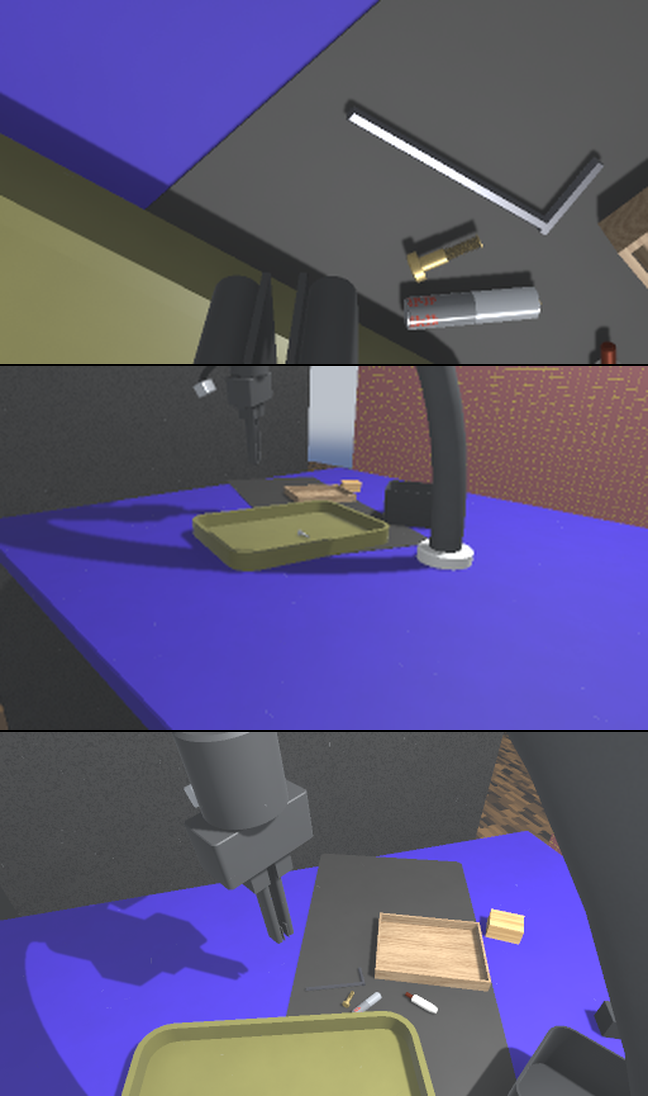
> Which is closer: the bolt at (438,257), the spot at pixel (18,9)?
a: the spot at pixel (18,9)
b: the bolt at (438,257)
a
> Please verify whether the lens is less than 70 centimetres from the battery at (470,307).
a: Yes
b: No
a
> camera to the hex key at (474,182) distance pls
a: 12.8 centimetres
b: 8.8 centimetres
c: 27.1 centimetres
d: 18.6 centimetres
c
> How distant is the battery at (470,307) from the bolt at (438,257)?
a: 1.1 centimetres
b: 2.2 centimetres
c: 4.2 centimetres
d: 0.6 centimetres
b
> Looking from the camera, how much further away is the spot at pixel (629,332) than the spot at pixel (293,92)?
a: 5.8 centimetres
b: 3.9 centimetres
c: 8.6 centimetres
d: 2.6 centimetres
a
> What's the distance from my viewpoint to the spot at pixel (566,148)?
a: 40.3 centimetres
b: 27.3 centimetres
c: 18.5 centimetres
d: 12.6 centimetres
b
